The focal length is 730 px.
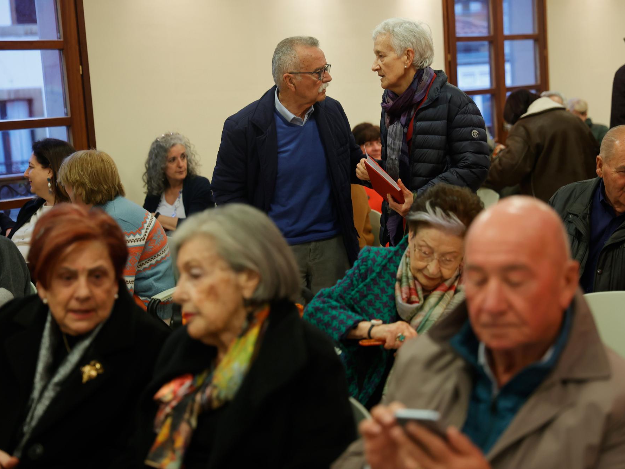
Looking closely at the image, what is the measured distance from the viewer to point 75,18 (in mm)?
5242

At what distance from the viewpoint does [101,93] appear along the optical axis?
541 centimetres

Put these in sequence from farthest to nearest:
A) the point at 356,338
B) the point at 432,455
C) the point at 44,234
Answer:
the point at 356,338, the point at 44,234, the point at 432,455

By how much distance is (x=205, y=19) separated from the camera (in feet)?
19.1

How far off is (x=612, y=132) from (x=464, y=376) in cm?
188

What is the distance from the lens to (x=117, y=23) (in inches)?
213

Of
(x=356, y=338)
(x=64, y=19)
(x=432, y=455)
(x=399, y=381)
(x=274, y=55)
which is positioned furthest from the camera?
(x=64, y=19)

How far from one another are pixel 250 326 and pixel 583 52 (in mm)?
8439

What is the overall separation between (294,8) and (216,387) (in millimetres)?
5247

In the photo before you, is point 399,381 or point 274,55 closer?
point 399,381

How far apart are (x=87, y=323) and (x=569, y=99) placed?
7.65 m

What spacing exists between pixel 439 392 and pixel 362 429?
0.77 ft

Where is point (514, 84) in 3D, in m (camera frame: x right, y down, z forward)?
(2.38, -1.77, 8.53)

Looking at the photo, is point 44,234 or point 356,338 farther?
point 356,338

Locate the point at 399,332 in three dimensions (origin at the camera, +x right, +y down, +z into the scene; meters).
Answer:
(0.26, 0.30, 2.19)

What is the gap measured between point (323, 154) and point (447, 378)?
220cm

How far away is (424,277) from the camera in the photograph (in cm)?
231

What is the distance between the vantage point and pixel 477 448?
128 centimetres

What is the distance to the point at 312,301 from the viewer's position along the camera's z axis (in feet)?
8.00

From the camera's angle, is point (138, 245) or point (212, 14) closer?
point (138, 245)

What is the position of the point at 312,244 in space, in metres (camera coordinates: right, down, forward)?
(0.00, 0.05, 3.47)

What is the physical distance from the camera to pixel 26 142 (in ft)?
17.3

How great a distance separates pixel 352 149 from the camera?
372 cm
